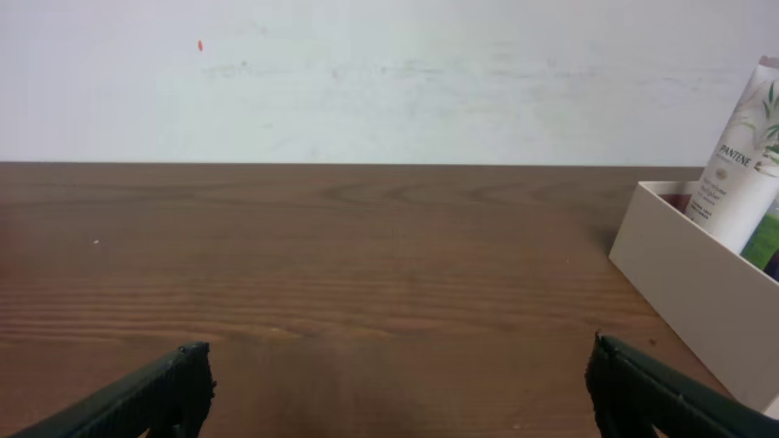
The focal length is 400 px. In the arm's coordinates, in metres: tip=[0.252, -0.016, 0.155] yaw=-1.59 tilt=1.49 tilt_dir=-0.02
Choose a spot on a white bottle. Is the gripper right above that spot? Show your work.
White bottle: at (734, 195)
Going straight down, the gripper lands: below the image
Offset right in the image ~ 0.268 m
Offset up in the image ~ 0.206 m
Image right, in the arm's axes = (cos(yaw), sin(yaw)) = (cos(-1.59), sin(-1.59)) = (-0.019, -1.000)
Image up, in the arm's axes = (-sin(yaw), cos(yaw)) = (1.000, -0.019)
Move = offset right * image right + offset up * image up = 0.268 * (-0.019, -1.000) + 0.206 * (1.000, -0.019) = (0.201, -0.272) m
Goal = tip + move = (0.252, -0.016) + (0.201, -0.272) = (0.453, -0.288) m
Distance to move = sqrt(0.201**2 + (-0.272)**2) = 0.338 m
Lined up (within 0.02 m)? 0.338 >= 0.02, so no
